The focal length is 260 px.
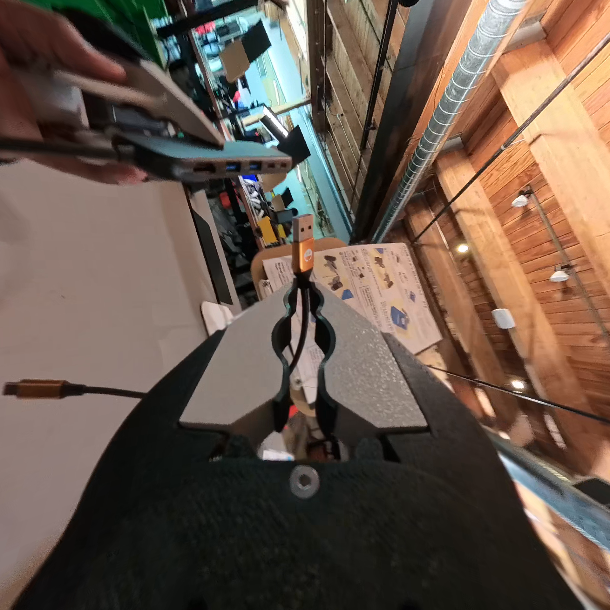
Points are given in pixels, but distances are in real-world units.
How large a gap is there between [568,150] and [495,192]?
1162 millimetres

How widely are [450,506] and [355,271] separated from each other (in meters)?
0.548

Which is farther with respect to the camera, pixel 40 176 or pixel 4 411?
pixel 40 176

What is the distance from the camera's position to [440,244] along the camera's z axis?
445.7cm

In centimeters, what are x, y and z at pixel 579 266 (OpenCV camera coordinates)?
(264.8, -37.5, 246.7)

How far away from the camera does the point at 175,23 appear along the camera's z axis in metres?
1.166

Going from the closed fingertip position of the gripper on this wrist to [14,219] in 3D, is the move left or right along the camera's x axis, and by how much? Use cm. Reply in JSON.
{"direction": "left", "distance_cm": 24.4}

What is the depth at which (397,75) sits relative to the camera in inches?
96.09

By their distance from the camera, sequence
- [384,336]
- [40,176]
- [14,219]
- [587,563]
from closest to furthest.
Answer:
[384,336] → [14,219] → [40,176] → [587,563]

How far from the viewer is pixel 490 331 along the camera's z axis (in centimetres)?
414.6

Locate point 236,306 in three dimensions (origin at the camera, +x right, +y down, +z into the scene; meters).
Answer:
(-0.197, 0.005, 0.735)

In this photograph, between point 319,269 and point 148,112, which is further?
point 319,269

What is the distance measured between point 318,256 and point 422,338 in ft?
1.089

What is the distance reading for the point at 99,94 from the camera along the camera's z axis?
134 mm

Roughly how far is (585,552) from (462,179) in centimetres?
535.4

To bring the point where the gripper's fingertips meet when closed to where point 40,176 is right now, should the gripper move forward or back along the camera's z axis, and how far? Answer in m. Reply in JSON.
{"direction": "forward", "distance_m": 0.100}

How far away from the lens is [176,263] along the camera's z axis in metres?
0.475

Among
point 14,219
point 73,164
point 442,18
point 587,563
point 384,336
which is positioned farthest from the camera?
point 587,563

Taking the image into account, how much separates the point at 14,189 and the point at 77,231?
0.057 m

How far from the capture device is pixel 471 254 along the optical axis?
13.051ft

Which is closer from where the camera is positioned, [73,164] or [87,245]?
[73,164]

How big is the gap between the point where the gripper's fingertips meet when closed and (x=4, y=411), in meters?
0.214

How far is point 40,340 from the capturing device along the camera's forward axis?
7.99 inches

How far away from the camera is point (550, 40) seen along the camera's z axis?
2.095m

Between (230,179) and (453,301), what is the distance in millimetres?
3987

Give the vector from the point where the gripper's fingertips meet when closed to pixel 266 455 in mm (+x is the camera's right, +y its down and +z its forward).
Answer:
(-85, 344, 408)

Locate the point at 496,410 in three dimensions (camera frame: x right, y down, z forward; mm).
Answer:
(3109, 1713, 4163)
